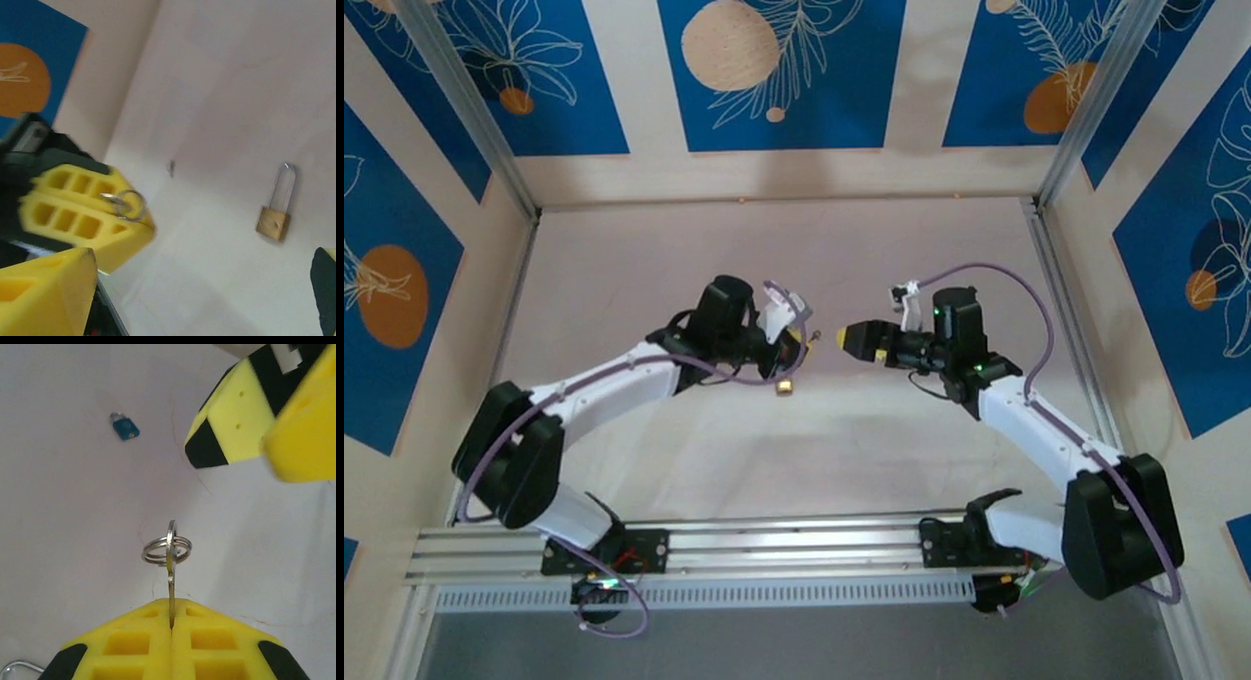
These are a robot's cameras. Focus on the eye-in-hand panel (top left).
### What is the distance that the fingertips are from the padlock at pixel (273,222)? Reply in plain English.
From the end effector fingertips to the padlock at pixel (273,222) it is 18.7 cm.

